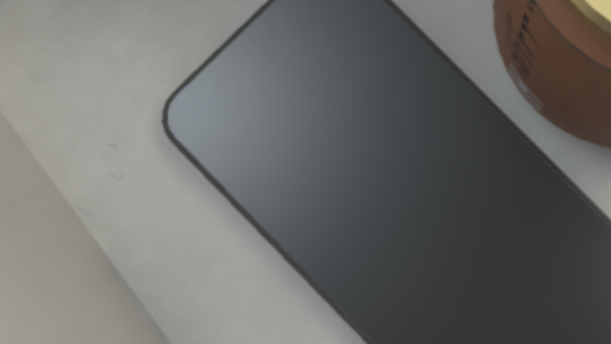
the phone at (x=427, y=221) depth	20.7 inches.
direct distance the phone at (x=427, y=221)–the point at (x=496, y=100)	1.7 inches.
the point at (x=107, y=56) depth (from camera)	21.5 inches.
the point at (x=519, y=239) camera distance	20.6 inches.
